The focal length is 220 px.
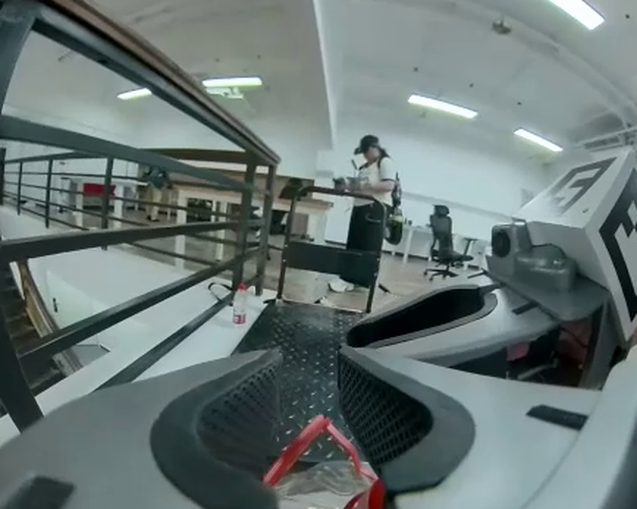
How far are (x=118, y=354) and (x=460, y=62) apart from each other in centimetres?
492.1

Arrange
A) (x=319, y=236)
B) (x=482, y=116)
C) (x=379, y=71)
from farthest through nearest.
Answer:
1. (x=482, y=116)
2. (x=379, y=71)
3. (x=319, y=236)

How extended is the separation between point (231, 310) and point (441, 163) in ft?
17.435

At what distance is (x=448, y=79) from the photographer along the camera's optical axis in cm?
297.3

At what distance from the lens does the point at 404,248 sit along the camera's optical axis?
5.041 m

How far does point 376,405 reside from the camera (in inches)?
3.15

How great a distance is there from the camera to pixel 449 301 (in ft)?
0.483

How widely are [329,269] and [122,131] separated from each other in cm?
754.6

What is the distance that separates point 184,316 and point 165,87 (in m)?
1.016

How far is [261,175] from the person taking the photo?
499.9cm

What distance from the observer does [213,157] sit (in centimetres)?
131.0

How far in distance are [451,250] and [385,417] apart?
11.657ft

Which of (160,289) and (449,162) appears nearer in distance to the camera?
(160,289)

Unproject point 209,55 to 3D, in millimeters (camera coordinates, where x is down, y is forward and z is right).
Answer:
(-3727, 2994, -2038)

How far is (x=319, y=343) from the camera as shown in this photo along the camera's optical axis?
88.5 centimetres

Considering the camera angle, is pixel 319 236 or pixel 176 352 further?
pixel 319 236

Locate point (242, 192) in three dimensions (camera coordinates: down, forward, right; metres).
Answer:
(-0.386, 1.319, -0.474)

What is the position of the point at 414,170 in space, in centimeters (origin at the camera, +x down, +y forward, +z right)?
(-188.8, 465.7, 220.2)

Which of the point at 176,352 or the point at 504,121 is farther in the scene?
the point at 504,121

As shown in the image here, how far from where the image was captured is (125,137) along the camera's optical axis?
469.8cm

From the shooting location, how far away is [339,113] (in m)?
4.488

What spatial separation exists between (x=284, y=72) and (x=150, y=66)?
4491 mm

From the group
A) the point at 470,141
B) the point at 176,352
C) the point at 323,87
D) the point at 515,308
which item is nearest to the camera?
the point at 515,308
